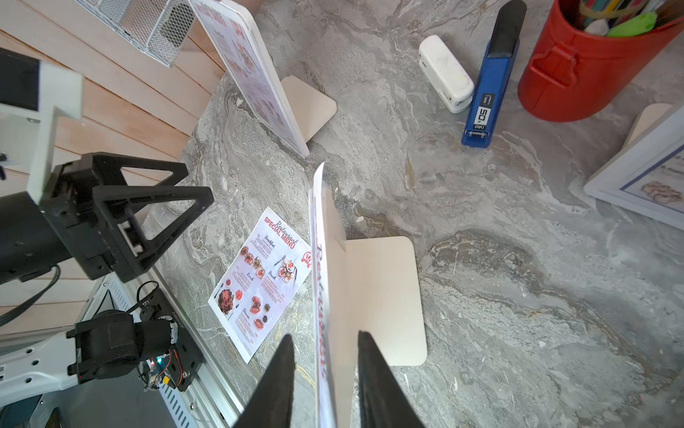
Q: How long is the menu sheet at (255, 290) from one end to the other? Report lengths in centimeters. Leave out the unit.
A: 21
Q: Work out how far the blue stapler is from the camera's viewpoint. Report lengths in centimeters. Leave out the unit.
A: 28
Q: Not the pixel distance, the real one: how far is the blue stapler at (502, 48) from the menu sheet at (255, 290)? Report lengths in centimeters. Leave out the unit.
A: 47
